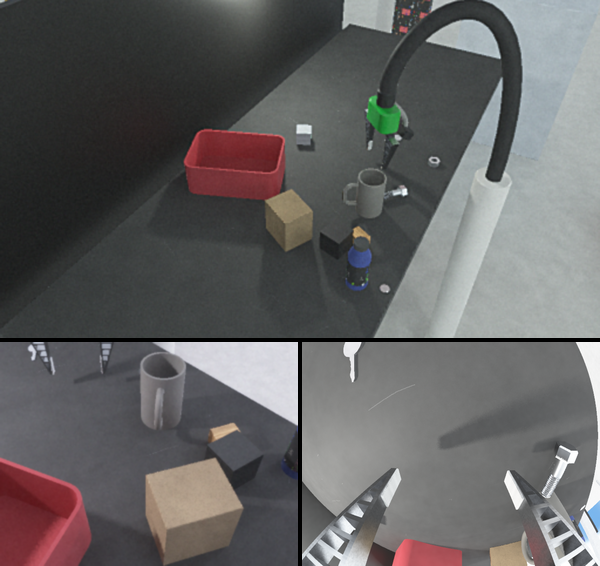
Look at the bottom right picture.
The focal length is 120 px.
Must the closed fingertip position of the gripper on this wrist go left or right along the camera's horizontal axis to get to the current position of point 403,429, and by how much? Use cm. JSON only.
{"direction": "left", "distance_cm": 4.3}

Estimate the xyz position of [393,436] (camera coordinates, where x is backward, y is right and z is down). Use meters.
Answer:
(-0.107, -0.053, -0.016)

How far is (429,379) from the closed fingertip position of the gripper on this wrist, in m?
0.074

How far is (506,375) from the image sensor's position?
7.7cm

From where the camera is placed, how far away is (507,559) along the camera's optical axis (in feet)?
0.665

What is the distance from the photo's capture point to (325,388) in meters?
0.077

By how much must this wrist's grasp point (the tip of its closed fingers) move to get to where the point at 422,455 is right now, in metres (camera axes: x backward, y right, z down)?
(-0.027, -0.028, -0.014)

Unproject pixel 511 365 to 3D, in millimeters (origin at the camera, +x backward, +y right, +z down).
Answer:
(-72, 47, -69)

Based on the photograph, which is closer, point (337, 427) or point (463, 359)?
point (463, 359)

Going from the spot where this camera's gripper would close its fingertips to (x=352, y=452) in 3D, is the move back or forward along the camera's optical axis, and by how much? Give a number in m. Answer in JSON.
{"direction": "forward", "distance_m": 0.029}

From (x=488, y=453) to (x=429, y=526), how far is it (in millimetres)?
159

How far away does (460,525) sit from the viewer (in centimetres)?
17.9

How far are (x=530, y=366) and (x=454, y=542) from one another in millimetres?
312

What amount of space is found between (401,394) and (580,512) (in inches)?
19.16

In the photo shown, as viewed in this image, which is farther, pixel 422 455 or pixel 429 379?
pixel 422 455

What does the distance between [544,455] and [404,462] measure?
15.1cm

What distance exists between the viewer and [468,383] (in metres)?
0.083

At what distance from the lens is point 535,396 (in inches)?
3.25

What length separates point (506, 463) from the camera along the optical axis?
0.117m

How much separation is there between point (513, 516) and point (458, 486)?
119mm

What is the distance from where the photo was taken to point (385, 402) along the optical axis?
0.091 metres

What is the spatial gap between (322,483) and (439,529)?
0.892 ft

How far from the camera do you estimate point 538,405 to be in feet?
0.283

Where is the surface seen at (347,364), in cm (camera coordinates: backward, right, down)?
(-6.8, -10.1, -8.7)
